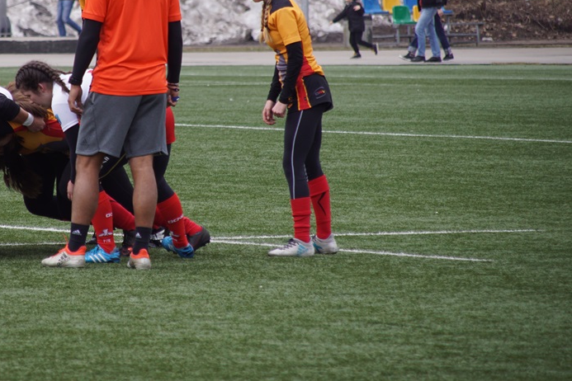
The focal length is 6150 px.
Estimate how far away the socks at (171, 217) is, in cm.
3150.0
